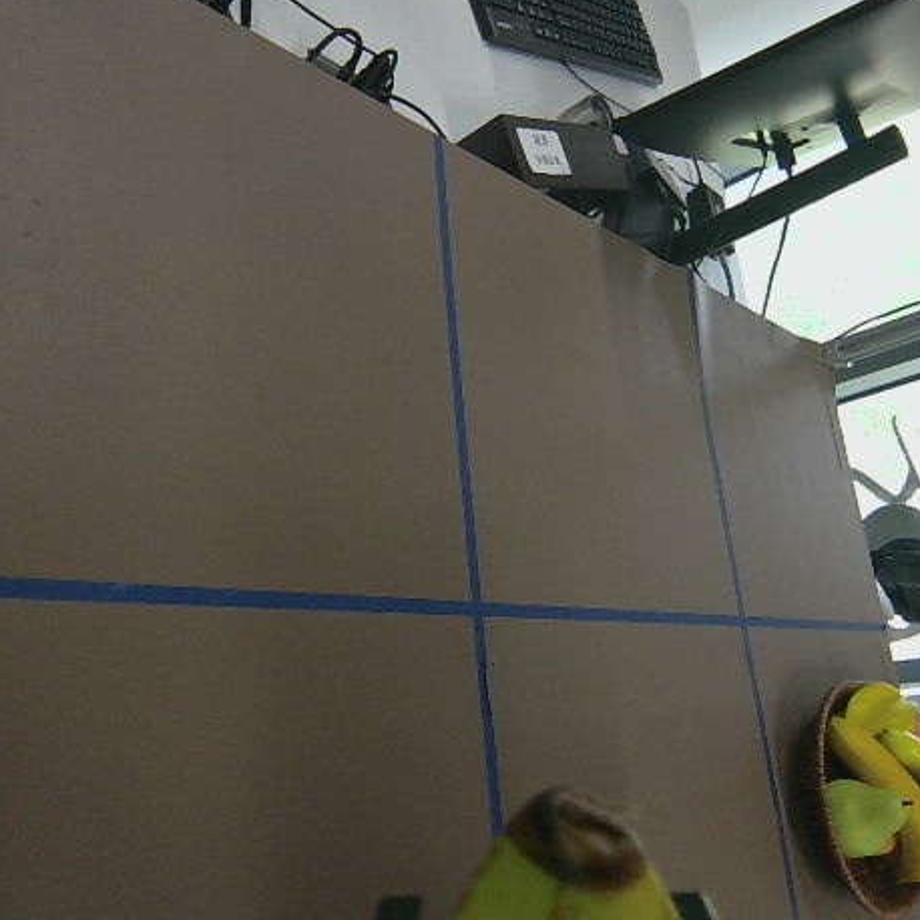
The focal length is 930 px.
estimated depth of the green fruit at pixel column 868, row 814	89.3 centimetres
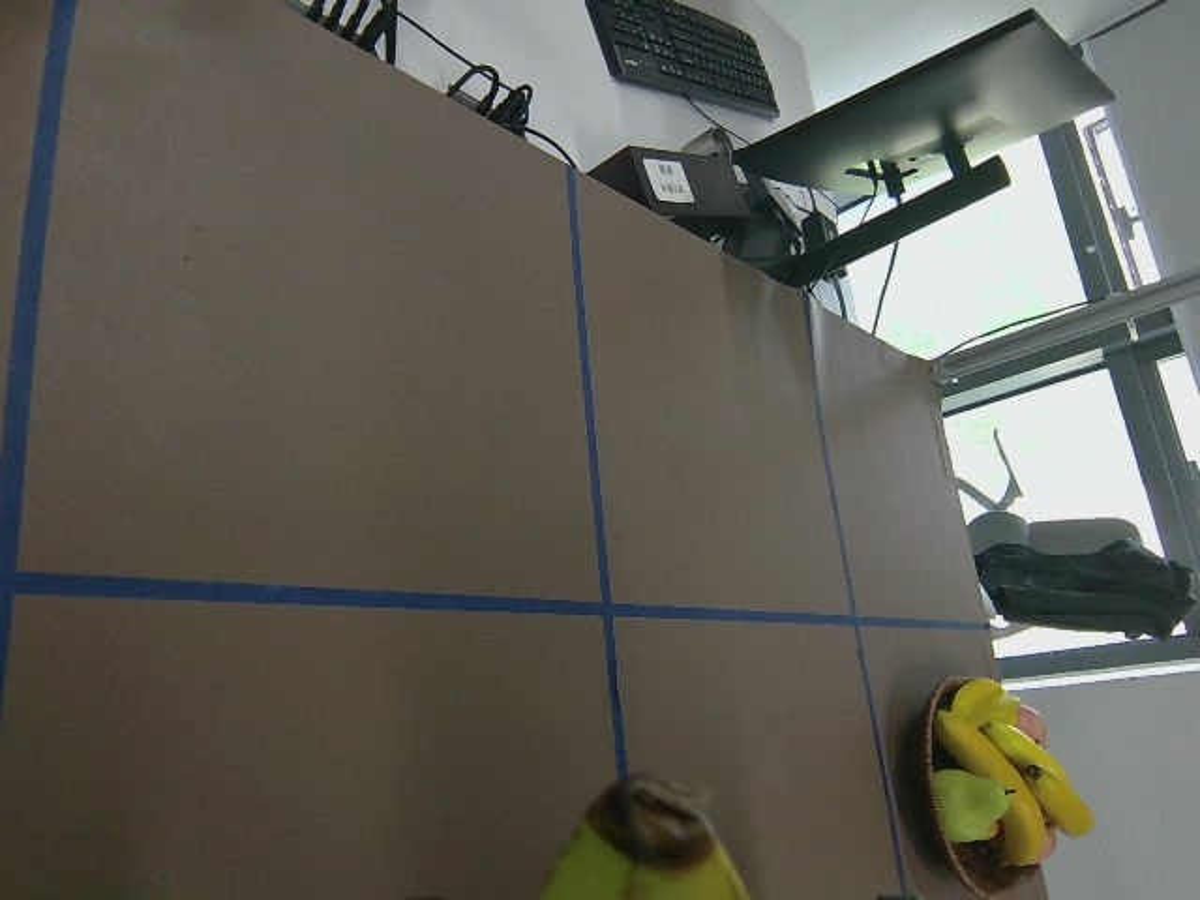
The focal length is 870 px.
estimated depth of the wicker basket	94.0 centimetres
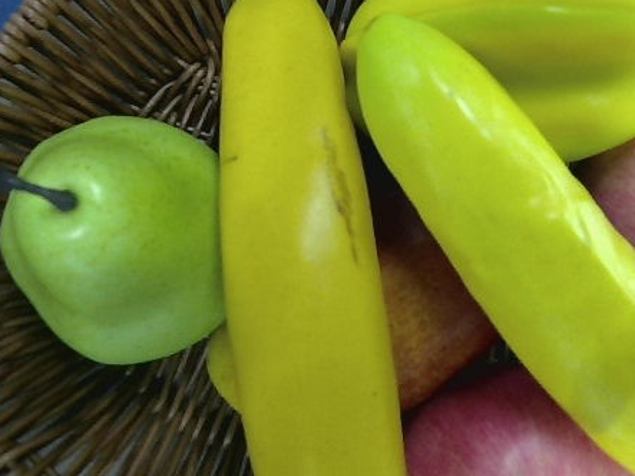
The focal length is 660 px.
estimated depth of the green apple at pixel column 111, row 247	16.2 centimetres
